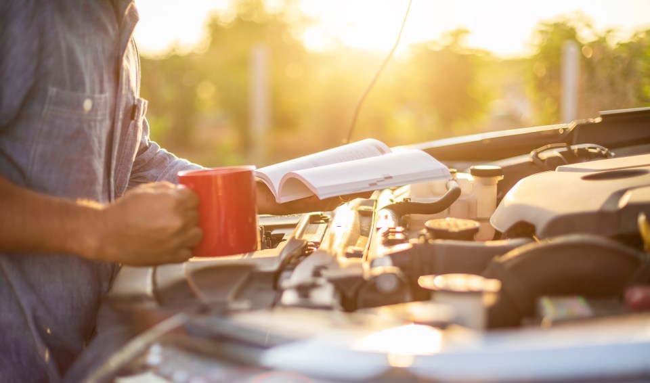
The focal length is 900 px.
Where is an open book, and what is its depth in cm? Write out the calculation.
Pixel: (350, 171)
Opposite edges: (255, 175), (445, 166)
Size in pixels = √((445 − 255)² + (175 − 166)²) = 190 px
Real size ≈ 24.8 cm
Depth = focal length × real size ÷ size in pixels = 900 × 24.8 ÷ 190 = 117.5 cm
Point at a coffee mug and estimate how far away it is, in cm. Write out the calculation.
Pixel: (225, 209)
Opposite edges: (217, 168), (233, 254)
Size in pixels = √((233 − 217)² + (254 − 168)²) = 87 px
Real size ≈ 9.8 cm
Depth = focal length × real size ÷ size in pixels = 900 × 9.8 ÷ 87 = 101.4 cm
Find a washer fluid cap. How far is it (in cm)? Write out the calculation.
Pixel: (452, 229)
Opposite edges: (424, 227), (478, 229)
Size in pixels = √((478 − 424)² + (229 − 227)²) = 54 px
Real size ≈ 5.9 cm
Depth = focal length × real size ÷ size in pixels = 900 × 5.9 ÷ 54 = 98.3 cm
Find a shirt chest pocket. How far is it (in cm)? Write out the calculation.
Pixel: (72, 145)
Opposite edges: (66, 195), (78, 93)
Size in pixels = √((78 − 66)² + (195 − 93)²) = 103 px
Real size ≈ 11.9 cm
Depth = focal length × real size ÷ size in pixels = 900 × 11.9 ÷ 103 = 104.0 cm
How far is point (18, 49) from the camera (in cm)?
99.6
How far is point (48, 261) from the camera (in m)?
1.038
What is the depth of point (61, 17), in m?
1.037
